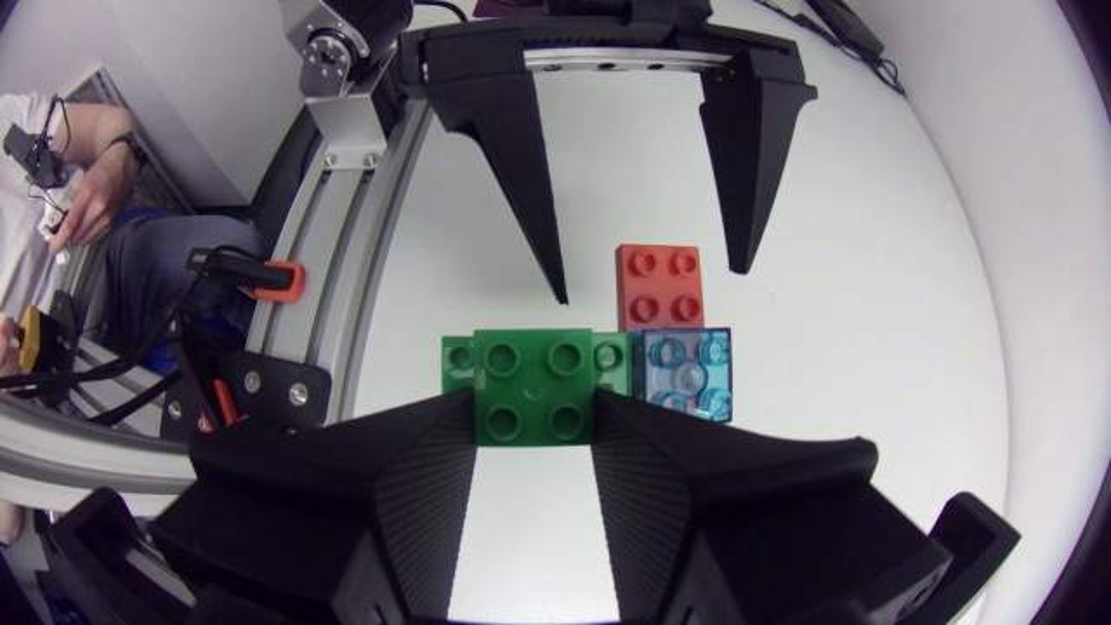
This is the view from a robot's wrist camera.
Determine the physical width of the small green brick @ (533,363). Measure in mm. around 31 mm
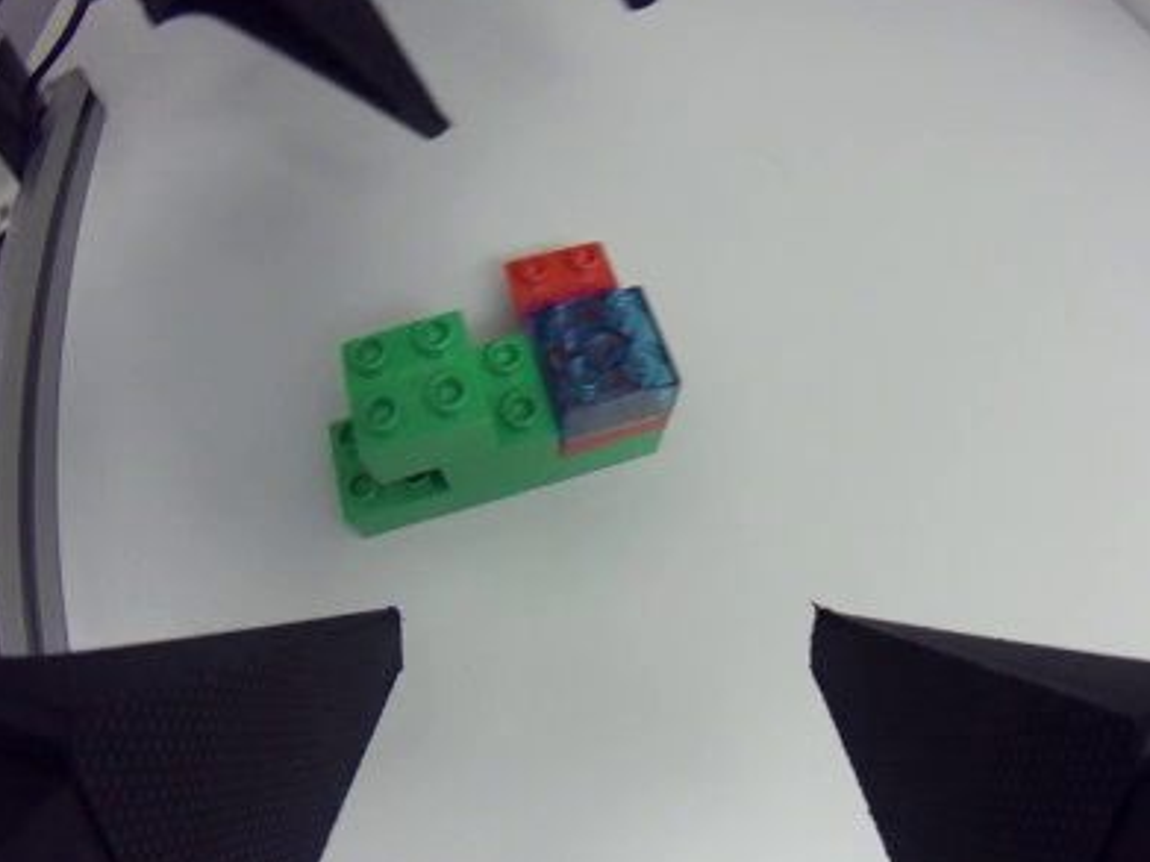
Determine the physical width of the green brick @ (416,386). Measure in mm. around 31 mm
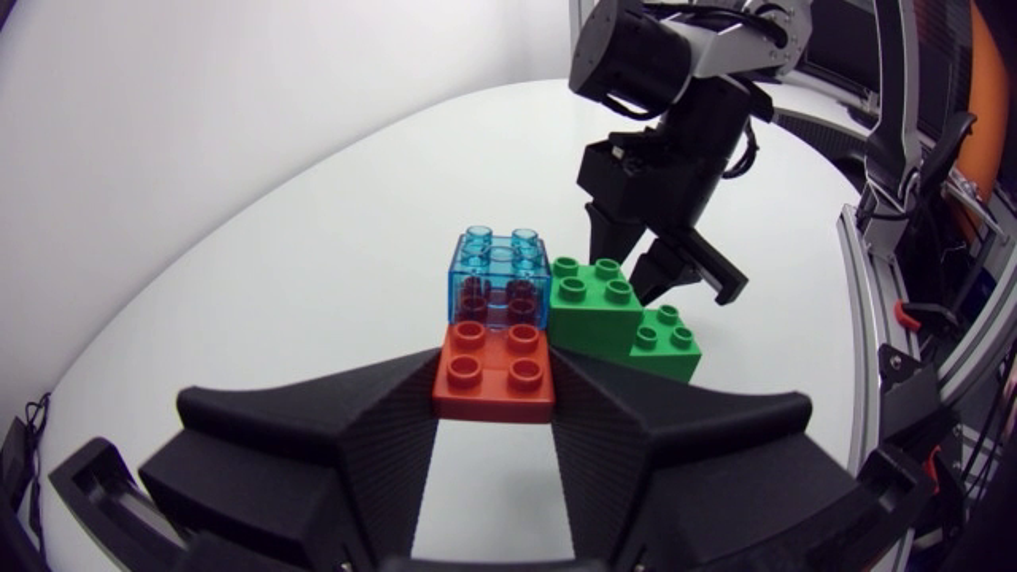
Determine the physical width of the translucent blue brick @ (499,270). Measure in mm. around 31 mm
